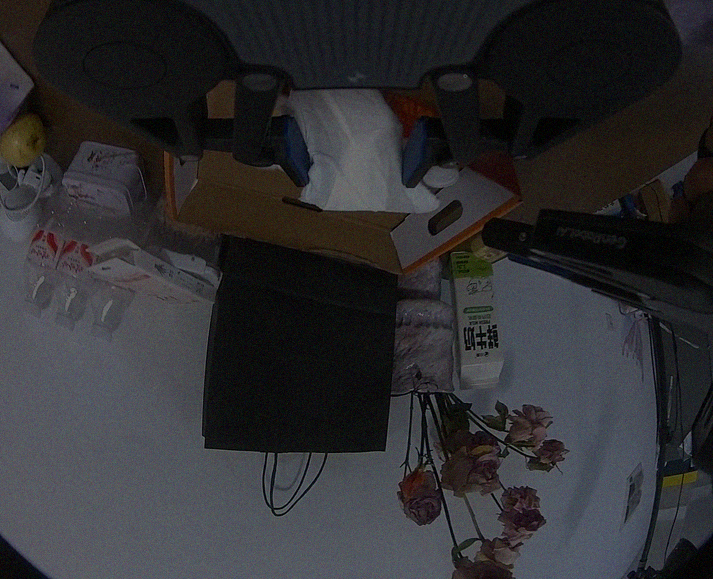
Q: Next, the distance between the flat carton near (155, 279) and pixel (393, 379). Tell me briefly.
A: 352 mm
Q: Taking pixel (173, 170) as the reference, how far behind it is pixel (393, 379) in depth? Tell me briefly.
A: About 185 mm further away.
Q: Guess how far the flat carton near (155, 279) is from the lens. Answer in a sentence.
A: The camera is 320 mm from the flat carton near (155, 279).
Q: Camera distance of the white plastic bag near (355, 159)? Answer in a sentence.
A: I'd estimate 125 mm.
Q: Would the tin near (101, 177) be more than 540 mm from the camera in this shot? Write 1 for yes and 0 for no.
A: 0
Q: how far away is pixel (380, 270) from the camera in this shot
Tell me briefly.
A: Somewhere near 492 mm.
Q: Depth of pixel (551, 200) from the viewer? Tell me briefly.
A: 406 mm or so.
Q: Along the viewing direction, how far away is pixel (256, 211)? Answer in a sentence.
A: It's about 410 mm away.
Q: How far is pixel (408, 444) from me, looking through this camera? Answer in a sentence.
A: That's 526 mm.
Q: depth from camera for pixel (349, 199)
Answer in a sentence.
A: It's roughly 139 mm from the lens.
